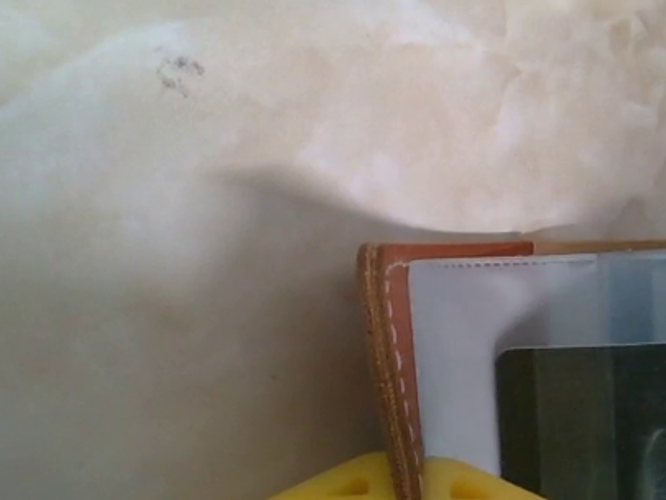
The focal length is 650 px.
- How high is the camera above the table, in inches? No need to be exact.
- It's 3 inches up.
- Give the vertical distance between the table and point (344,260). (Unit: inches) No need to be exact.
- It's 0 inches up.
